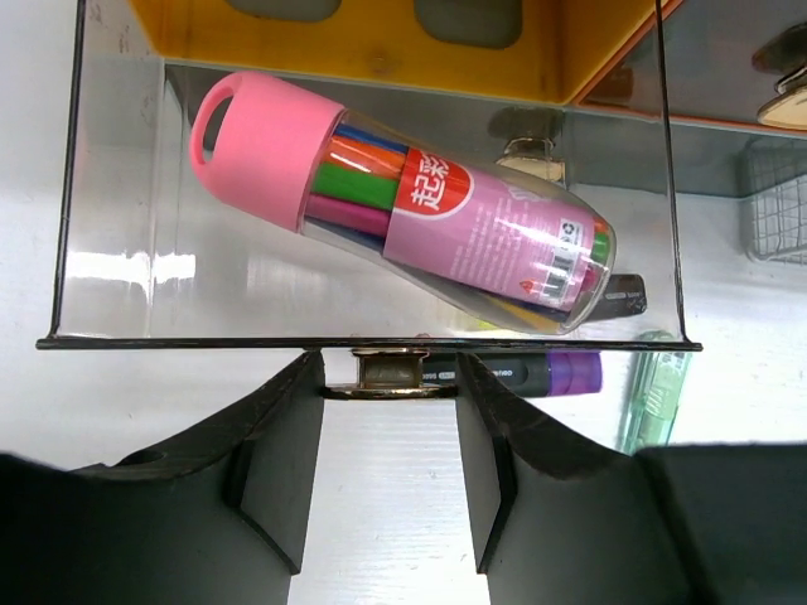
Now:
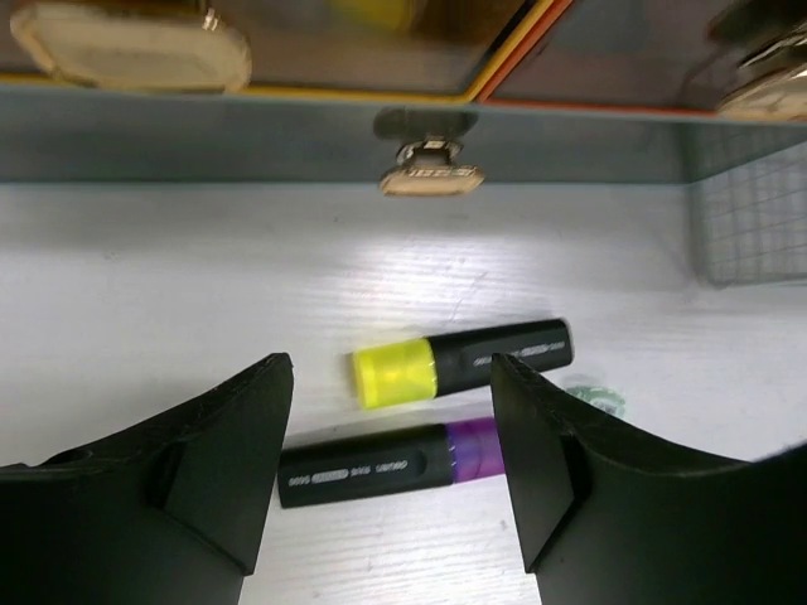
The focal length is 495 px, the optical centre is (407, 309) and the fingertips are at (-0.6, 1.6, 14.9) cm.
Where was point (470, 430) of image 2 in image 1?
[567, 358]
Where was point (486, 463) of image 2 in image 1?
[574, 382]
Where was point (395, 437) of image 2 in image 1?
[506, 353]
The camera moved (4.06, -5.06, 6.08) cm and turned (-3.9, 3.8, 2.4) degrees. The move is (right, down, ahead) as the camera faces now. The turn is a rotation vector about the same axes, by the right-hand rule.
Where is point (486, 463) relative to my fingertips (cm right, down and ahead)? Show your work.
Same point in image 1: (574, 382)
Lens distortion: small
Without the rotation = (574, 382) rotated by (3.9, -3.8, -2.4) degrees = (539, 341)
Shift in y = 341 − 463 = -122 px
Pixels from centre = 341 − 309 = 32 px
Depth = (focal length × move down − pixels from centre × move ahead) / shift = (495 × (-5.06) − 32 × 6.08) / (-122) = (-2504.7 − 194.56) / (-122) = -2699.26 / (-122) = 22.1 cm
Right of the camera = (x − centre x) × depth / focal length = (486 − 407) × 22.1 / 495 = 3.5 cm
Down from the camera = (y − centre y) × depth / focal length = (463 − 309) × 22.1 / 495 = 6.9 cm
From the fingertips = (right, down, depth) − fingertips = (3.5, 6.9, 22.1) − (-0.6, 1.6, 14.9) = (4.1, 5.3, 7.2) cm
Is that point where the fingertips would close? no
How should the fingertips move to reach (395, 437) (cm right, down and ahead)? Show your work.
Same point in image 1: (506, 353)
Lens distortion: small
Without the rotation = (506, 353) rotated by (3.9, -3.8, -2.4) degrees = (473, 315)
Shift in y = 315 − 437 = -122 px
Pixels from centre = 315 − 309 = 6 px
Depth = (focal length × move down − pixels from centre × move ahead) / shift = (495 × (-5.06) − 6 × 6.08) / (-122) = (-2504.7 − 36.48) / (-122) = -2541.18 / (-122) = 20.8 cm
Right of the camera = (x − centre x) × depth / focal length = (395 − 407) × 20.8 / 495 = -0.5 cm
Down from the camera = (y − centre y) × depth / focal length = (437 − 309) × 20.8 / 495 = 5.4 cm
From the fingertips = (right, down, depth) − fingertips = (-0.5, 5.4, 20.8) − (-0.6, 1.6, 14.9) = (0.1, 3.8, 5.9) cm
Is that point where the fingertips would close? no
